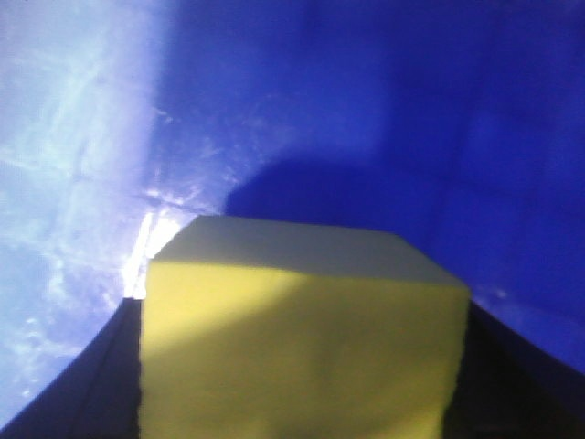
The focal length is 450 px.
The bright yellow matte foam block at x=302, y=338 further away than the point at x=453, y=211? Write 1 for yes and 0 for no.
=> 0
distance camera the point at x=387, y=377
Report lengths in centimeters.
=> 8.1 cm
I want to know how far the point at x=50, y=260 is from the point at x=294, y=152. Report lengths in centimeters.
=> 8.6 cm
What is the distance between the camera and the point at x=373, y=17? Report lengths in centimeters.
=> 14.8 cm
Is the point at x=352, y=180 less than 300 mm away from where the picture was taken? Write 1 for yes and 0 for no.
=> 1
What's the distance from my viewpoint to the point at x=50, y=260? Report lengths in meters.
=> 0.146 m
